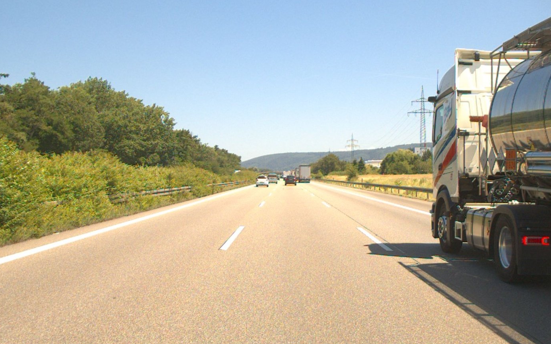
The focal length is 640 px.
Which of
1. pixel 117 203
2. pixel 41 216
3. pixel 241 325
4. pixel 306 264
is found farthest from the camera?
pixel 117 203

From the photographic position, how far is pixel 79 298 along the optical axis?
8.20 m

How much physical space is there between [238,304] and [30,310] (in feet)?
7.84

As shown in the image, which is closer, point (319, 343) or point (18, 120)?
point (319, 343)

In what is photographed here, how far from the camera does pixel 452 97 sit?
12766mm

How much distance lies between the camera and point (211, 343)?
237 inches

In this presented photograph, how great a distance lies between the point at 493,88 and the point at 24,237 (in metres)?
10.4

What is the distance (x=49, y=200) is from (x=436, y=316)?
12524 mm

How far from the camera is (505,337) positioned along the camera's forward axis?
6125 mm

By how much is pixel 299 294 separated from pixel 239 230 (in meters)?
9.75

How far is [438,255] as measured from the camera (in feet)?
41.0

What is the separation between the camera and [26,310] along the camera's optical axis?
737 centimetres

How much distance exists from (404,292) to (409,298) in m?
0.46

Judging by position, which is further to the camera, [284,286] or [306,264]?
[306,264]

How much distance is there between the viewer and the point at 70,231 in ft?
57.4

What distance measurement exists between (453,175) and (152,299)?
6.99m

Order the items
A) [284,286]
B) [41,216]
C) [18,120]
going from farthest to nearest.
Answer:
[18,120], [41,216], [284,286]

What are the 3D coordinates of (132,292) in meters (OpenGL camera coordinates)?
(-1.86, -1.50, -8.45)

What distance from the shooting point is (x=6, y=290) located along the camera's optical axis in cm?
861

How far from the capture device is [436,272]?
34.4 feet

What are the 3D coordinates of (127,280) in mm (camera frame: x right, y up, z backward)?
(-2175, -1515, -9531)

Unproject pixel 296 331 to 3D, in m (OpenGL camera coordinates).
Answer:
(0.21, -1.52, -6.40)

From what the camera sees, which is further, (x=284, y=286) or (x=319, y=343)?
(x=284, y=286)
